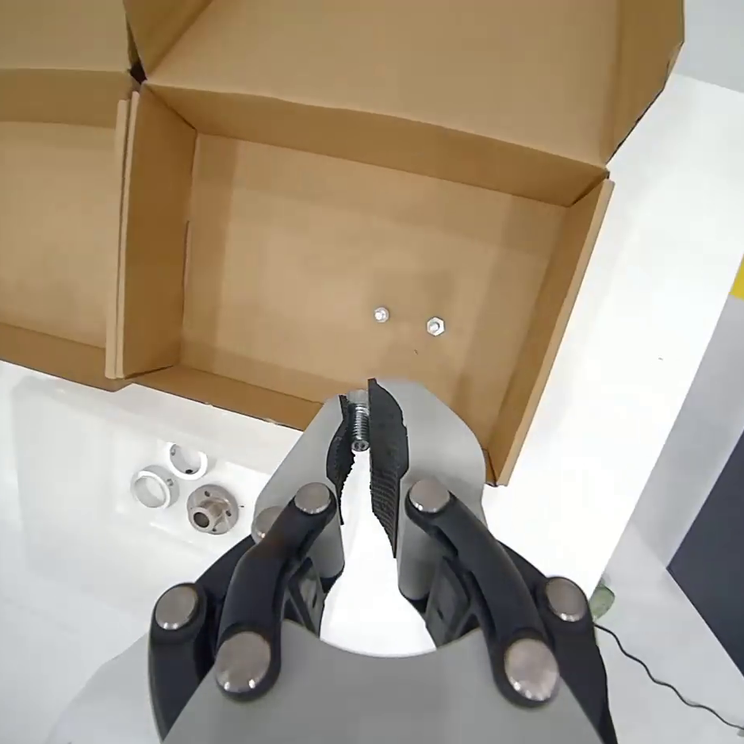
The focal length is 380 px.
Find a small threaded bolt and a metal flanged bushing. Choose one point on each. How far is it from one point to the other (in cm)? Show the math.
Small threaded bolt: at (357, 424), depth ~ 12.7 cm
Metal flanged bushing: at (209, 508), depth ~ 38.1 cm
Difference across the image ~ 19.8 cm
Depth difference = 38.1 - 12.7 = 25.4 cm
Distance = sqrt(difference across the image**2 + depth difference**2) = sqrt(19.8**2 + 25.4**2) = 32.2 cm
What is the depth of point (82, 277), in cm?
35.8
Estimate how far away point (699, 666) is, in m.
1.181
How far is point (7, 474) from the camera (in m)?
0.452
